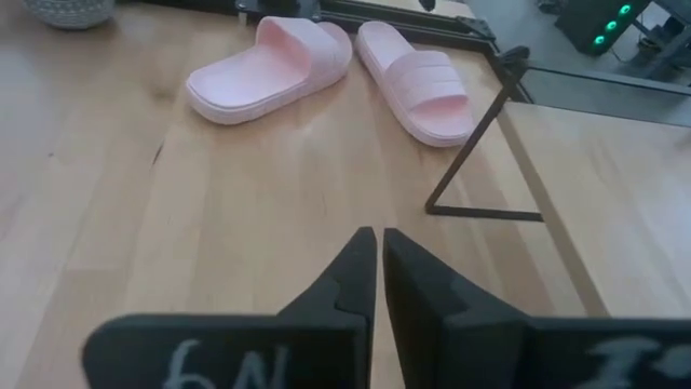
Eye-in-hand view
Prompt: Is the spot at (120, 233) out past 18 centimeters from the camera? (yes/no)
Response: yes

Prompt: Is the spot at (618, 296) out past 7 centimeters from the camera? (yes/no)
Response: yes

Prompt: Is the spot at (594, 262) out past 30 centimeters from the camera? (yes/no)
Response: no

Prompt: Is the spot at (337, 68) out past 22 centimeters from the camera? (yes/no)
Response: yes

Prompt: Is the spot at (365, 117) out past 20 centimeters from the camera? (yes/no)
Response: yes

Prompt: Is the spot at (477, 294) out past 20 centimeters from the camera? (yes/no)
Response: no

